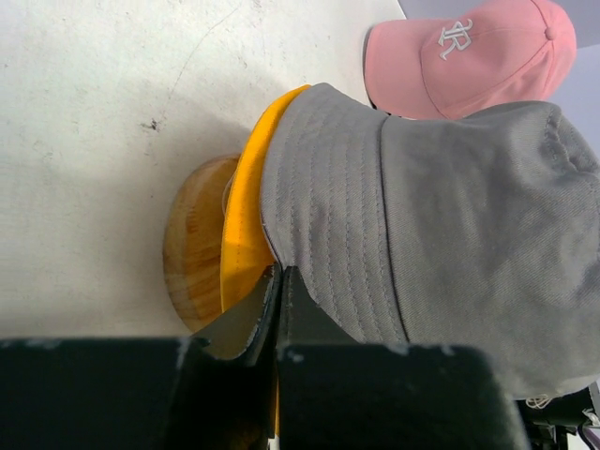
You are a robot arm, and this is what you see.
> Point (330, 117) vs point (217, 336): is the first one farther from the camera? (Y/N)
Y
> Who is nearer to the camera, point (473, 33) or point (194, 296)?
point (194, 296)
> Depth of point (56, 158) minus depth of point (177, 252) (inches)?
-1.6
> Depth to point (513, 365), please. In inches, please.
5.2
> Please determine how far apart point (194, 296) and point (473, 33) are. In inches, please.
18.4
